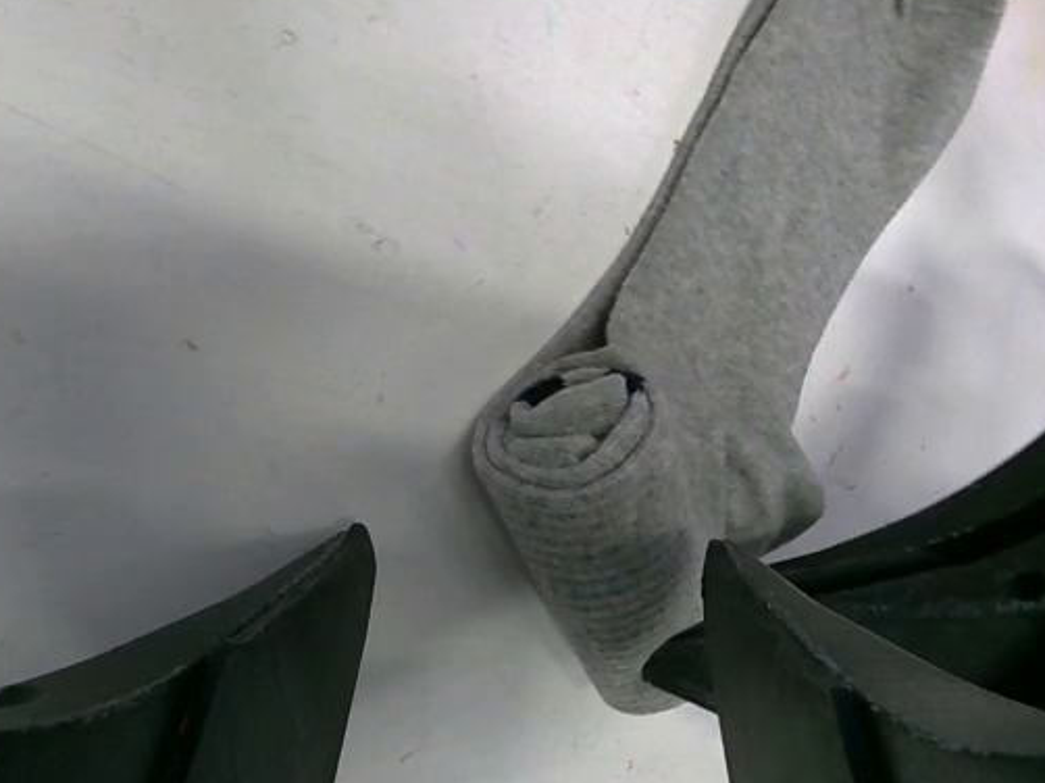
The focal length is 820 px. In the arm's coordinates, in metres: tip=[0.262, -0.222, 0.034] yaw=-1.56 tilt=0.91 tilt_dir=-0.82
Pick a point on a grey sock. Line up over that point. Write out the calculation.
Grey sock: at (638, 442)
Where the gripper would land: (454, 515)
Gap right in the image ≈ 0.027 m
Gap up in the image ≈ 0.016 m
Image right, in the arm's axes = (cos(yaw), sin(yaw)) = (cos(-1.56), sin(-1.56)) = (0.011, -1.000)
Image up, in the arm's axes = (-sin(yaw), cos(yaw)) = (1.000, 0.011)
Move = gap right * image right + gap up * image up = 0.027 * (0.011, -1.000) + 0.016 * (1.000, 0.011) = (0.016, -0.027) m
New position = tip + move = (0.262, -0.222) + (0.016, -0.027) = (0.278, -0.249) m
Length of the move = sqrt(0.016^2 + (-0.027)^2) = 0.031 m
Lined up before moving (within 0.02 m)? 0.031 >= 0.02, so no
